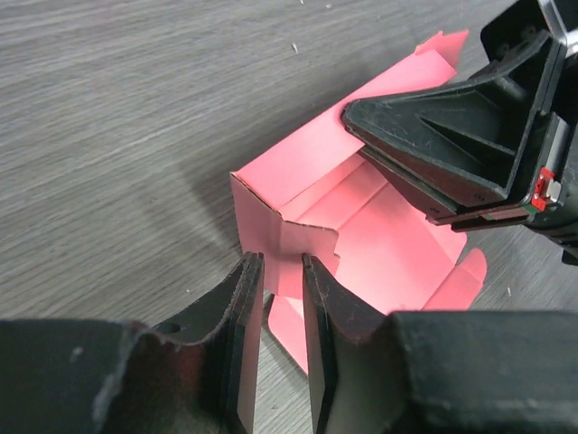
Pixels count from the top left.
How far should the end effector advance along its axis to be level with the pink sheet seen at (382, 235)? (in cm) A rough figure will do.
7 cm

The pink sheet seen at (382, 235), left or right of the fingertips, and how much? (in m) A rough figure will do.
right 0.07 m

